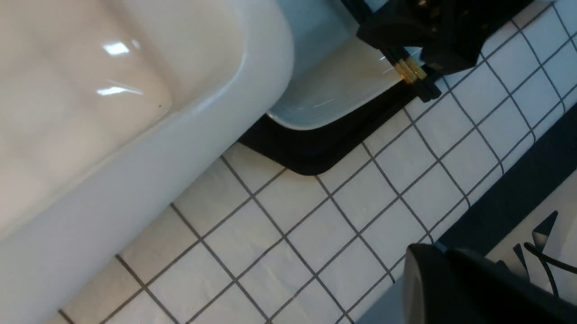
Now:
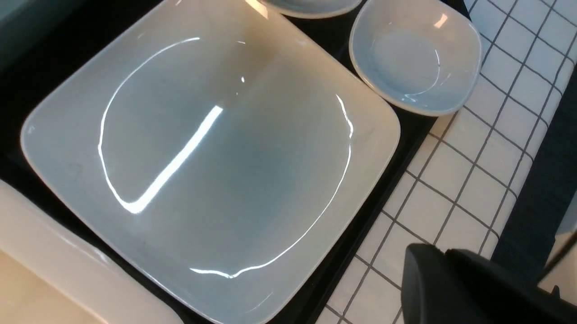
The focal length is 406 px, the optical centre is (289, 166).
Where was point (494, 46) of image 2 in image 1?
out of view
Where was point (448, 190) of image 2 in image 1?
[507, 83]
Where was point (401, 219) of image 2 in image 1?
[455, 94]
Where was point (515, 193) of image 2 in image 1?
[565, 109]
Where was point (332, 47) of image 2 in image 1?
out of view
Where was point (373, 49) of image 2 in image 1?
out of view
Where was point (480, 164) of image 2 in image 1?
[545, 69]
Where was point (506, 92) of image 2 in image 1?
out of view
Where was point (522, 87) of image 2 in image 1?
out of view
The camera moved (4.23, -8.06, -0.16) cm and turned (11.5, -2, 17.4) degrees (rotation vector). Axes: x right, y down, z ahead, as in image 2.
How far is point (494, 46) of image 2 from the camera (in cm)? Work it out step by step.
Same point in image 1: out of view, so can't triangulate
Depth: about 43.2 cm
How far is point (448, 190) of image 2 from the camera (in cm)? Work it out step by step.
Same point in image 1: (507, 83)
Lens distortion: small
Without the rotation = (507, 83) rotated by (-11.5, 2, -17.4) degrees = (495, 102)
Parallax in y = 102 - 190 = -88 px
Pixels from centre = 102 - 166 = -64 px
Depth = (focal length * move down - pixels from centre * move ahead) / parallax = (406 * (-8.06) - (-64) * (-0.16)) / (-88) = (-3272.36 - 10.24) / (-88) = -3282.6 / (-88) = 37.3 cm
